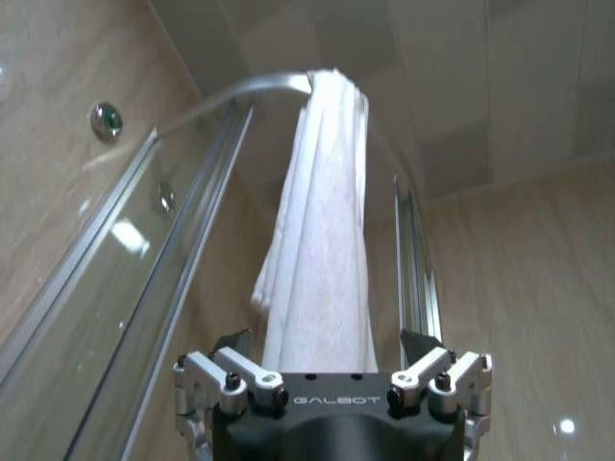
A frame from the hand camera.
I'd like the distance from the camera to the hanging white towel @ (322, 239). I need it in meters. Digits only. 0.496
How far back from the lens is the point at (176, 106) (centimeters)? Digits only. 129.6
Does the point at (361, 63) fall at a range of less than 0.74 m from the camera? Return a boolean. false
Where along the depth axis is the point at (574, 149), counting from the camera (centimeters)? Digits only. 132.2
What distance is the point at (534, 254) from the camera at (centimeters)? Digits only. 124.0
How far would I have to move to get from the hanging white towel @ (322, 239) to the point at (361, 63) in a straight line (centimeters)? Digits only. 93.8
